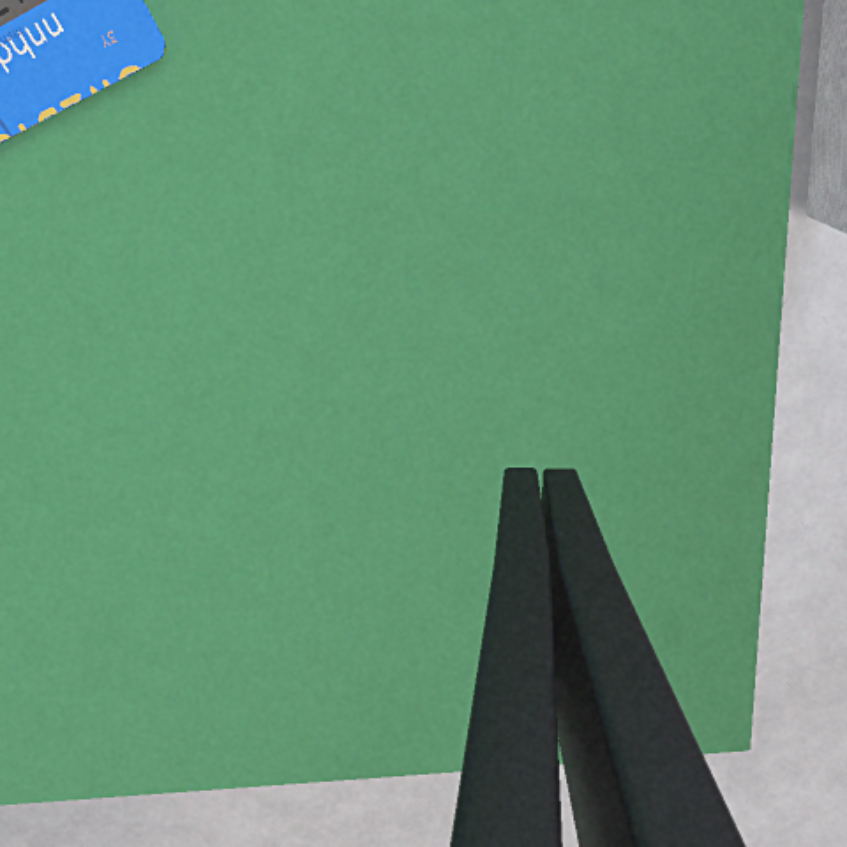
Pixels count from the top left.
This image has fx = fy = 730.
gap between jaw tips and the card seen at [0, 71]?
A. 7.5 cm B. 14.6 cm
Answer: B
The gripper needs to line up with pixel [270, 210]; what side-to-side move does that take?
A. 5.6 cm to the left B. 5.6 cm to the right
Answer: A
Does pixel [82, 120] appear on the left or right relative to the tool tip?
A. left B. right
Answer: A
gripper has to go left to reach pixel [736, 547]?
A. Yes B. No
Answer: B
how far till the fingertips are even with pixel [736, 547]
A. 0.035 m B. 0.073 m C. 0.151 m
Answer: B
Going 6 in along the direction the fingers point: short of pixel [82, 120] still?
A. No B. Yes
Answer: A
